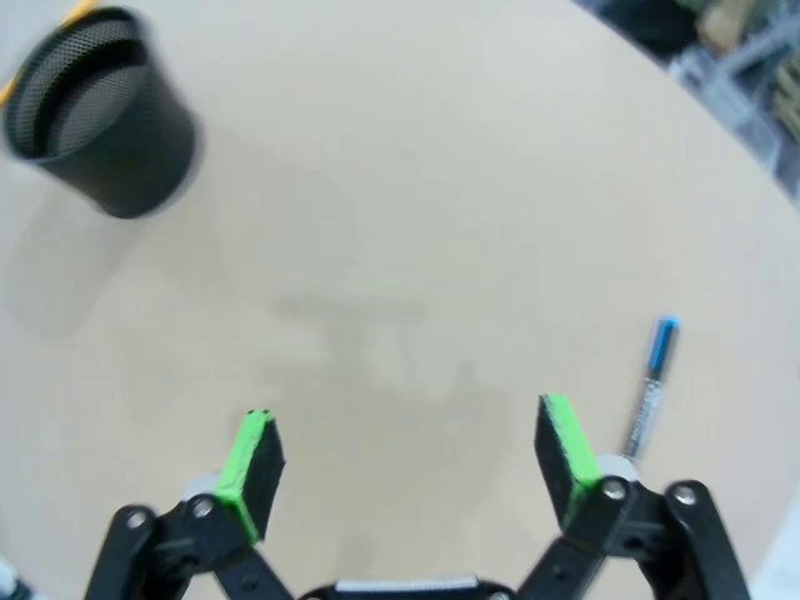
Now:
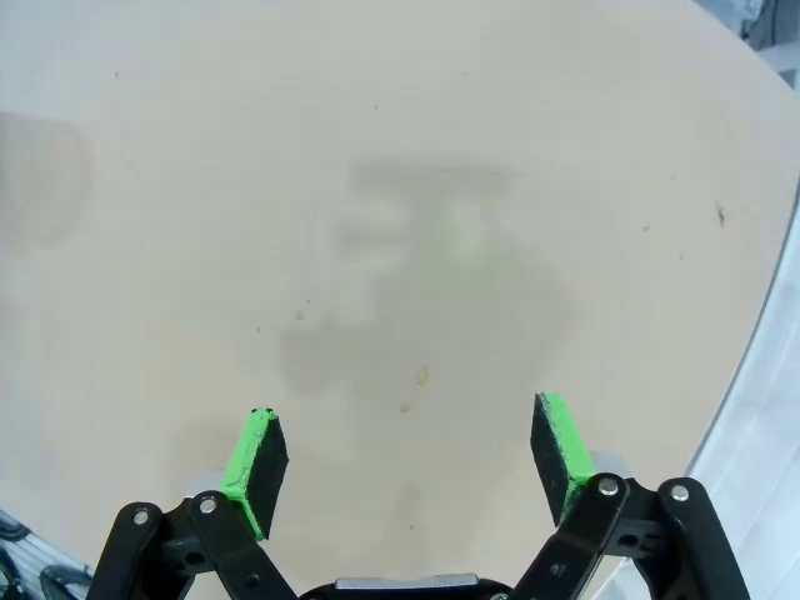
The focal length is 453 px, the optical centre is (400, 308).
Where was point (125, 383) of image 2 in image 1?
[335, 485]
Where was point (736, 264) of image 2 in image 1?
out of view
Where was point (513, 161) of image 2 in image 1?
[699, 320]
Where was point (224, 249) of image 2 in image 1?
[492, 360]
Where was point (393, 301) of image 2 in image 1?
[616, 424]
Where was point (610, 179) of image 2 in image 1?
[746, 338]
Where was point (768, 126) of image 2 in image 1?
out of view
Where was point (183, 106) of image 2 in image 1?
[470, 210]
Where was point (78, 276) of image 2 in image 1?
[303, 355]
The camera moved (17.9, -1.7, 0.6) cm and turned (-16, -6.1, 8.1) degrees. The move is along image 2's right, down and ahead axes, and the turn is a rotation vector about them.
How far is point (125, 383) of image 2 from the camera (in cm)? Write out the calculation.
Match in image 1: (335, 485)
Lens distortion: too large to triangulate
Depth by eye ~ 25.6 cm
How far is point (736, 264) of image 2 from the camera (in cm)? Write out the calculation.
Match in image 1: out of view, so can't triangulate
Depth by eye ~ 26.2 cm
